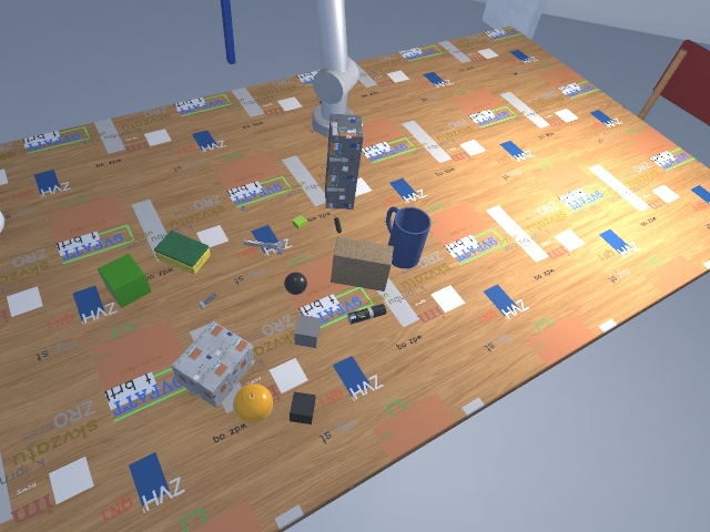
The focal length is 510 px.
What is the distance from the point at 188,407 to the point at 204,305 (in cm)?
18.7

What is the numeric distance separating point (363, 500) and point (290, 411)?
3.159 ft

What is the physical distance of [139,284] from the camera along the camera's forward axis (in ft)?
2.917

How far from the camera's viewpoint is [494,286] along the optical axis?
1.015 m

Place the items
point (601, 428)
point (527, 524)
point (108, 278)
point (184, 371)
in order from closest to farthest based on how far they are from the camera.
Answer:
point (184, 371)
point (108, 278)
point (527, 524)
point (601, 428)

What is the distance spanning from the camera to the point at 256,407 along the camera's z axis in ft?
2.495

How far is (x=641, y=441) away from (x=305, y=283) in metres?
1.526

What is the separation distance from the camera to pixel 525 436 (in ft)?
5.798

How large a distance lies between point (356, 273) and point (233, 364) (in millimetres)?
285

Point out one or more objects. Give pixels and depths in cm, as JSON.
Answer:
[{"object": "ball", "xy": [295, 283], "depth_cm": 92.3}, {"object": "battery", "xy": [366, 314], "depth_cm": 92.0}, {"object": "box", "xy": [361, 264], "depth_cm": 92.3}]

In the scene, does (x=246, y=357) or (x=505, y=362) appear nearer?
(x=246, y=357)

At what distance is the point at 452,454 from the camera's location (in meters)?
1.701

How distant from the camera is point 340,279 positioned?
969 mm

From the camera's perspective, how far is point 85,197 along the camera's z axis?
41.33 inches

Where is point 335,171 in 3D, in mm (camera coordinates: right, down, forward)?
(-39, -190, 1016)

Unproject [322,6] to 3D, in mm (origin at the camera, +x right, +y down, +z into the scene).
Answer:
(-67, -530, 1031)

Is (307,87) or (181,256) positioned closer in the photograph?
(181,256)

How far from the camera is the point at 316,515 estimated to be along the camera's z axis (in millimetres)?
1545
